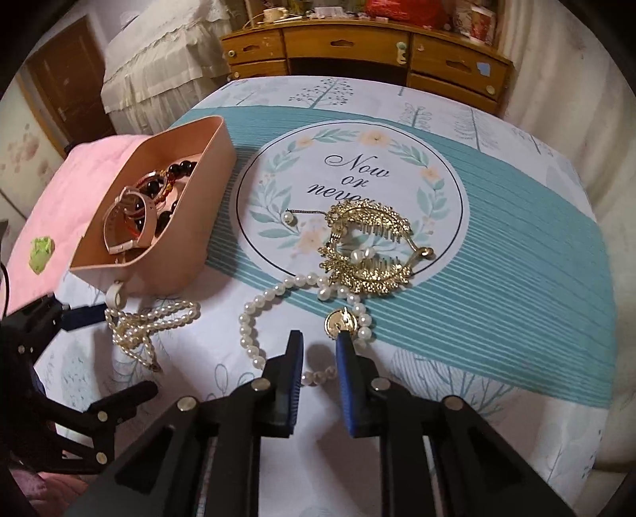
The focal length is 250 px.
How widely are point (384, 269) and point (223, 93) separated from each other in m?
0.428

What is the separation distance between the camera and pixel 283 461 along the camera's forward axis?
0.108 metres

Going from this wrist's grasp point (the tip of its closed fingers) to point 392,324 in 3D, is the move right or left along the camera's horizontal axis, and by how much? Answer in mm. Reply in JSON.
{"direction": "right", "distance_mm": 43}

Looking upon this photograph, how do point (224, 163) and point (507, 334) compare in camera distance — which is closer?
point (507, 334)

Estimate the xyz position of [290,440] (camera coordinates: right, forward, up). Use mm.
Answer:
(-16, 114, -94)

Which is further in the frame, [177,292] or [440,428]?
[177,292]

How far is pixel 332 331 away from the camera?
0.455ft

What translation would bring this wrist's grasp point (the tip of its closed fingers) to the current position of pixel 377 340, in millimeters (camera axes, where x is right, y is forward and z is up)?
(33, 5, -2)

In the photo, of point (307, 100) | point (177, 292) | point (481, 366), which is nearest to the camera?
point (481, 366)

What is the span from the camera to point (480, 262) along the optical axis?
14.8 centimetres

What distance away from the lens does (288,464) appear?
107 mm

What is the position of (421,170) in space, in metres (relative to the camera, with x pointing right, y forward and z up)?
(0.092, 0.191, 0.093)

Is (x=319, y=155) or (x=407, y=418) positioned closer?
(x=407, y=418)

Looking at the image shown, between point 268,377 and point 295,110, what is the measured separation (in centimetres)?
29.9

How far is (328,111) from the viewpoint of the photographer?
24.8cm

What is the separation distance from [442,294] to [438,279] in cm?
1.0

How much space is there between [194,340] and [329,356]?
0.090 meters

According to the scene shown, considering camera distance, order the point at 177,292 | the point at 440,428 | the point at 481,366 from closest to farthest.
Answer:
the point at 440,428, the point at 481,366, the point at 177,292

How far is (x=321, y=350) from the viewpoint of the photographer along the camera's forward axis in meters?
0.135

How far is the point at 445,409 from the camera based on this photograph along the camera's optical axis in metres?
0.063

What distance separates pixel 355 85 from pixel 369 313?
0.341 m

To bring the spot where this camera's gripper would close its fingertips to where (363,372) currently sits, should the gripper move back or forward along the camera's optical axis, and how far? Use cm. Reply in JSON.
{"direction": "back", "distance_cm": 4.1}

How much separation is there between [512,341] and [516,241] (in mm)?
85

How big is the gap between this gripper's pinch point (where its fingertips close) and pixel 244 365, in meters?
0.050

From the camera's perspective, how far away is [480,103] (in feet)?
1.794

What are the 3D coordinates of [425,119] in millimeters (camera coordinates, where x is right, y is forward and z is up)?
(130, 232, 188)

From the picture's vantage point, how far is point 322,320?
143 mm
